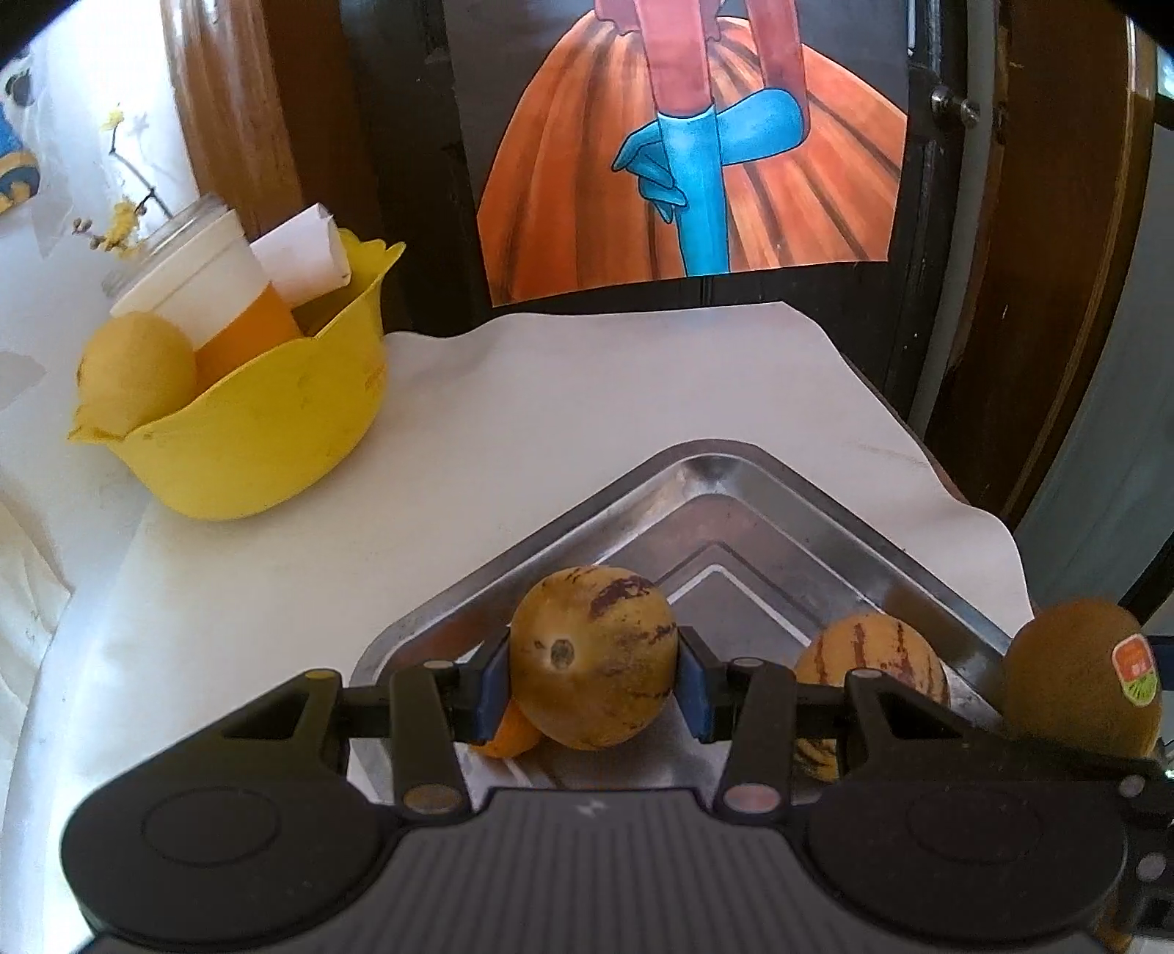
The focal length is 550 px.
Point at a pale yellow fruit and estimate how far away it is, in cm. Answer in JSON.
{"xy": [136, 372], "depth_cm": 14.9}
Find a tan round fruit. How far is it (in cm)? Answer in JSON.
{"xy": [593, 634], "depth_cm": 12.8}
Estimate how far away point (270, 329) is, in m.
0.22
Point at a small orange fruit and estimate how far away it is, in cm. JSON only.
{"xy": [515, 737], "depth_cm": 15.0}
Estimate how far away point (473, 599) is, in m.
0.20
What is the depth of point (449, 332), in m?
0.61
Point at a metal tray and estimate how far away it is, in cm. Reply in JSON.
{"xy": [756, 558], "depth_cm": 20.6}
